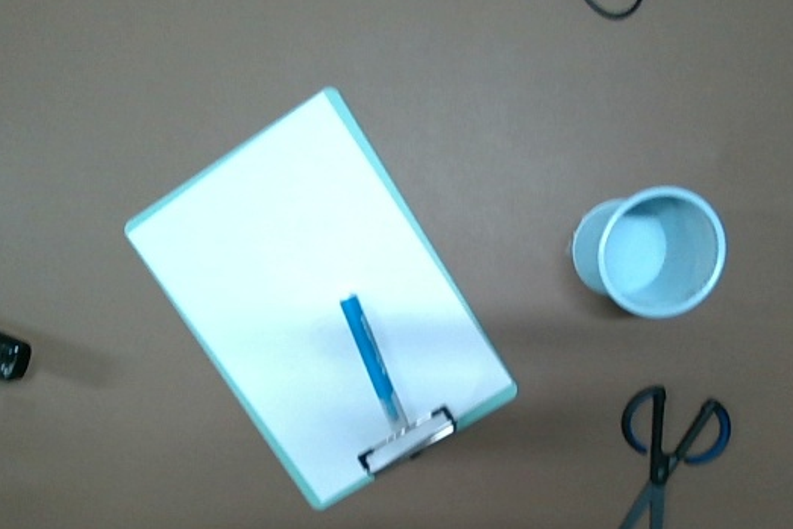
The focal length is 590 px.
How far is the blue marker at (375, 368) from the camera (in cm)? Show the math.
Actual size ≈ 12.8 cm
Edges: (348, 298), (400, 429)
Apparent size = √((400 - 348)² + (429 - 298)²) = 141 px
Distance from the camera = focal length × actual size / apparent size = 590 × 12.8 / 141 = 53.6 cm
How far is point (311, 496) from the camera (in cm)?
55.1
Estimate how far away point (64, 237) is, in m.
0.514
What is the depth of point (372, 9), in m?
0.478
